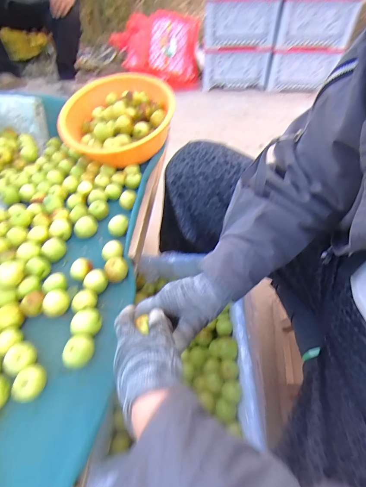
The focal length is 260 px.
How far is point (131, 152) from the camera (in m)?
0.568
